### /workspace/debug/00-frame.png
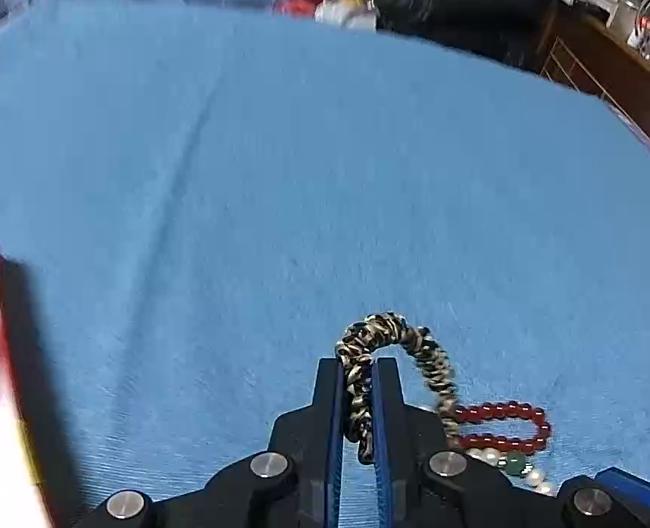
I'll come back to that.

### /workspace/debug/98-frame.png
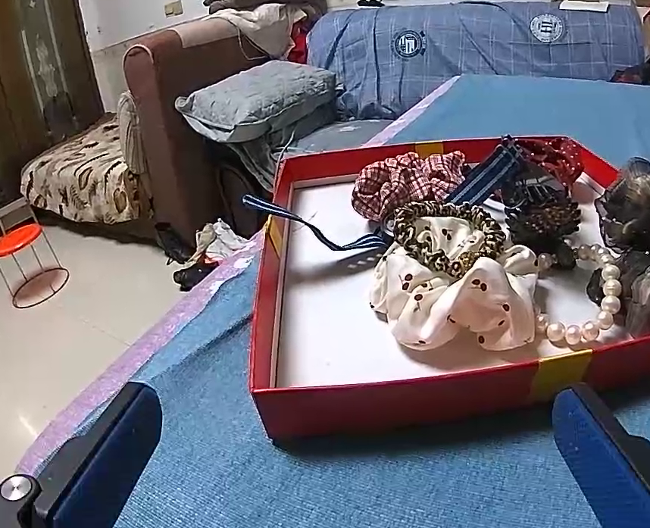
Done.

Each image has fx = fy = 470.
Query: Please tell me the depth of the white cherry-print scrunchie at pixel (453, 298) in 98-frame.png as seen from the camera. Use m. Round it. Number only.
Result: 0.20
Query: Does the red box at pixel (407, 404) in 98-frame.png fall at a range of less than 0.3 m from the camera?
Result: yes
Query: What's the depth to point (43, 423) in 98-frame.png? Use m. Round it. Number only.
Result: 1.29
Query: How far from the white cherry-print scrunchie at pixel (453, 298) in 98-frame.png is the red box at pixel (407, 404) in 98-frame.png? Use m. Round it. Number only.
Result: 0.05
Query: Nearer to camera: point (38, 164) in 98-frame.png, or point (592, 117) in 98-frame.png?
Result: point (592, 117) in 98-frame.png
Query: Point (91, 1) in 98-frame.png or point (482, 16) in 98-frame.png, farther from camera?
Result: point (91, 1) in 98-frame.png
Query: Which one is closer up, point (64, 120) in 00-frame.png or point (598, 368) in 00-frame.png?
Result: point (598, 368) in 00-frame.png
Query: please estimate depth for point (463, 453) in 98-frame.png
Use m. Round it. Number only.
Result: 0.17
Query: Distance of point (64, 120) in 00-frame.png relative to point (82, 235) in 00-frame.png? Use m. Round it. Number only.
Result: 0.14
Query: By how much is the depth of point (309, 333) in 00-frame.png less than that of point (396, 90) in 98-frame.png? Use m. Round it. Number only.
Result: 1.57
